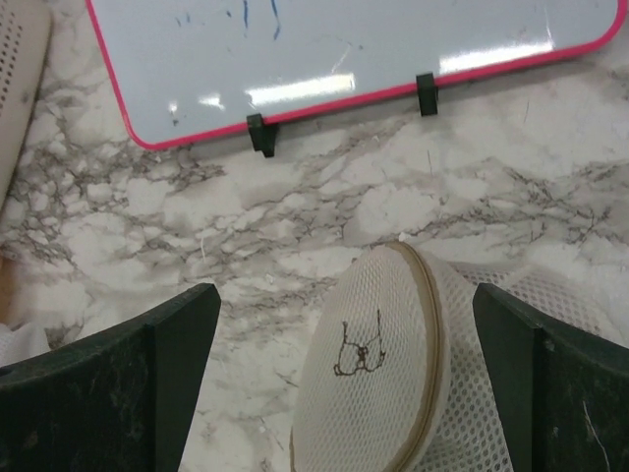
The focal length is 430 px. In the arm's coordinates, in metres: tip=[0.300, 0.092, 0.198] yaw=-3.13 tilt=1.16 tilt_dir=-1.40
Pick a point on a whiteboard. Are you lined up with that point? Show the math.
Whiteboard: at (213, 61)
Spot straight below the gripper: (404, 312)
Offset right in the image: about -0.164 m
Offset up in the image: about 0.218 m
Image right, in the arm's axes = (cos(yaw), sin(yaw)) = (cos(-3.13), sin(-3.13)) = (-1.000, -0.012)
Image up, in the arm's axes = (-sin(yaw), cos(yaw)) = (0.012, -1.000)
Move = offset right * image right + offset up * image up = -0.164 * (-1.000, -0.012) + 0.218 * (0.012, -1.000) = (0.167, -0.216) m
Target = tip + move = (0.300, 0.092) + (0.167, -0.216) = (0.467, -0.124) m
Distance to move = sqrt(0.167^2 + (-0.216)^2) = 0.273 m
Lined up (within 0.02 m)? 0.273 >= 0.02, so no
